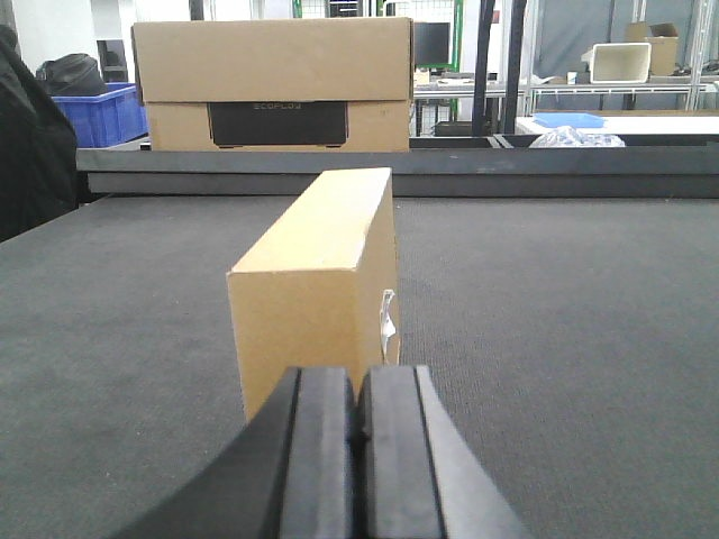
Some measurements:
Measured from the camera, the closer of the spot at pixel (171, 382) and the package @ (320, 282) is the package @ (320, 282).
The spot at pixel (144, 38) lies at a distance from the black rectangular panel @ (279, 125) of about 25.7 cm.
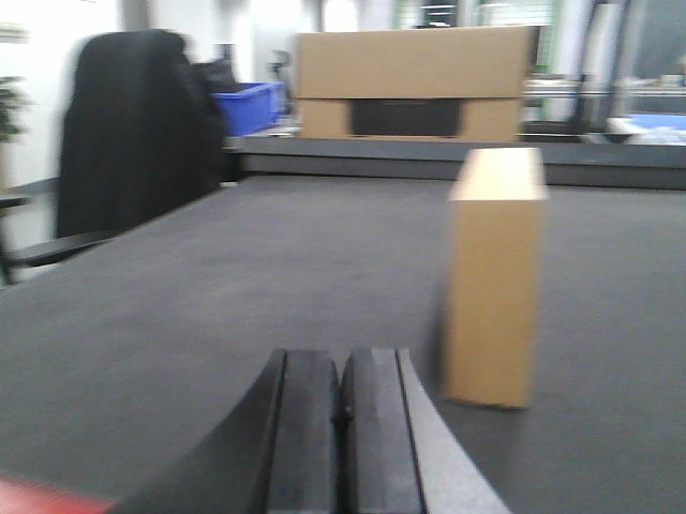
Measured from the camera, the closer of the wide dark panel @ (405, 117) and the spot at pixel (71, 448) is the spot at pixel (71, 448).
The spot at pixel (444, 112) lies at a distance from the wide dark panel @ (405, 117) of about 7.9 cm.
